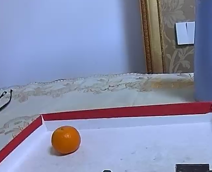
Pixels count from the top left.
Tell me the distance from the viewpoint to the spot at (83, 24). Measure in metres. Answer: about 1.094 metres
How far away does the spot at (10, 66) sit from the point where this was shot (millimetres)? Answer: about 1194 millimetres
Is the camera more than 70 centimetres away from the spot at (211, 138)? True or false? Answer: false
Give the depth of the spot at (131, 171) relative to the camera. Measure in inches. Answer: about 11.4 inches
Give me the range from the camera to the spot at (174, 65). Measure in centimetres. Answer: about 98.7 centimetres
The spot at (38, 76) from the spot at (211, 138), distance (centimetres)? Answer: about 99.5 centimetres
